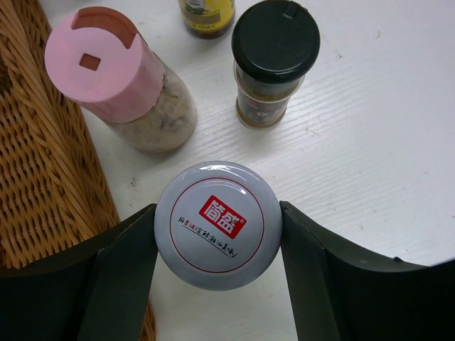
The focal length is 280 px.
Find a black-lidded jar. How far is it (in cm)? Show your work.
Location: (275, 35)
Edge pixels: (234, 63), (313, 63)
Apparent size = 313 - 234 = 79 px
Actual size: about 3.6 cm
Distance = focal length * actual size / apparent size = 280 * 3.6 / 79 = 12.8 cm
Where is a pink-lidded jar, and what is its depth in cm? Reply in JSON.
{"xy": [102, 64], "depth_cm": 12.7}
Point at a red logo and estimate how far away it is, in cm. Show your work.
Location: (215, 211)
Edge pixels: (205, 204), (240, 230)
Apparent size = sqrt((240 - 205)^2 + (230 - 204)^2) = 44 px
Actual size: about 1.9 cm
Distance = focal length * actual size / apparent size = 280 * 1.9 / 44 = 12.1 cm
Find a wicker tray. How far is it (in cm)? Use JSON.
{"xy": [54, 188], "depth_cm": 17.0}
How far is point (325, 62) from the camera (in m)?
0.23
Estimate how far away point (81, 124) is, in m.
0.22
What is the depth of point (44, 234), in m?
0.22
